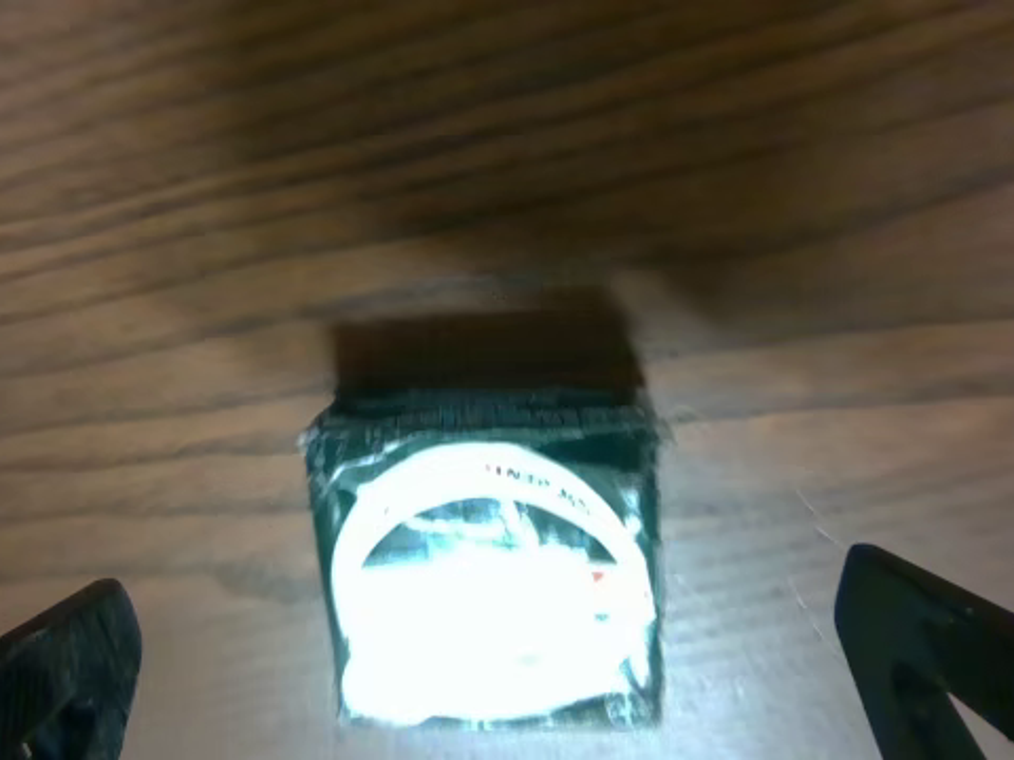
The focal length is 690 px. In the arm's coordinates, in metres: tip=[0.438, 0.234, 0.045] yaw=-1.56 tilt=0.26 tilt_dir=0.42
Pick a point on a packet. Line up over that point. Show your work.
Packet: pixel (486, 554)
Where the gripper would land: (484, 549)
Gap right in the image ≈ 0.001 m
Gap up in the image ≈ -0.001 m
Image right, in the arm's axes = (cos(yaw), sin(yaw)) = (cos(-1.56), sin(-1.56)) = (0.011, -1.000)
Image up, in the arm's axes = (-sin(yaw), cos(yaw)) = (1.000, 0.011)
Move = gap right × image right + gap up × image up = 0.001 × (0.011, -1.000) + (-0.001) × (1.000, 0.011) = (-0.001, -0.001) m
Goal = tip + move = (0.438, 0.234) + (-0.001, -0.001) = (0.437, 0.233) m
Distance to move = √((-0.001)² + (-0.001)²) = 0.001 m
Lined up to begin with (within 0.02 m)? 0.001 < 0.02, so yes
